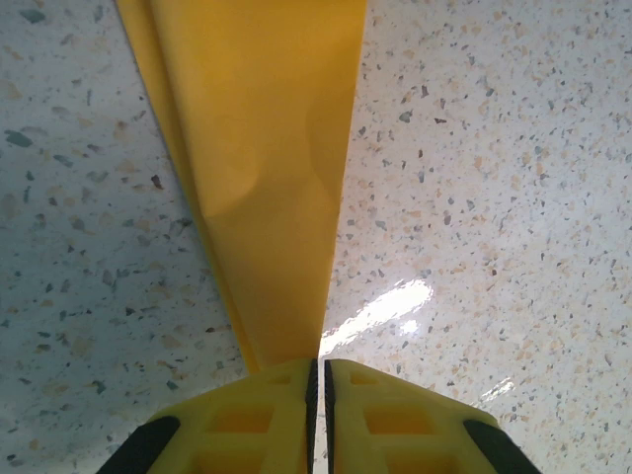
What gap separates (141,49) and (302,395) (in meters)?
0.084

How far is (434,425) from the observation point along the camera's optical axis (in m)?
0.063

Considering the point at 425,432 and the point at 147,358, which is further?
the point at 147,358

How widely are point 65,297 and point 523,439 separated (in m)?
0.163

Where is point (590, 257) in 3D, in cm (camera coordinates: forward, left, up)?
(14.6, -10.5, -0.8)

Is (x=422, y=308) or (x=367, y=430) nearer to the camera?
(x=367, y=430)

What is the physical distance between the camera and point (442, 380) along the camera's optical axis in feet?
0.426

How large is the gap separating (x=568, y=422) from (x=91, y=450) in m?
0.169

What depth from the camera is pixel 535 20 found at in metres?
0.124

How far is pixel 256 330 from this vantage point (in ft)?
0.343

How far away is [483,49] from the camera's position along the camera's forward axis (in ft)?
0.392

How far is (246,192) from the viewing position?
0.327 ft

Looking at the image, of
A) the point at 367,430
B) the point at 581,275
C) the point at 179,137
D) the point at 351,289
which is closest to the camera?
the point at 367,430

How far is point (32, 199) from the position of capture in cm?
8.6

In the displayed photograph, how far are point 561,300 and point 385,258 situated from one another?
0.078 metres

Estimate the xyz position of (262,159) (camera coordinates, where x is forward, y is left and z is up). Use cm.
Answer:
(10.1, 1.4, 2.0)

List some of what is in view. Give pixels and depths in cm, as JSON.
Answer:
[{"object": "plane", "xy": [267, 148], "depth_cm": 10.1}]

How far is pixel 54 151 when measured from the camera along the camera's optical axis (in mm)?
86
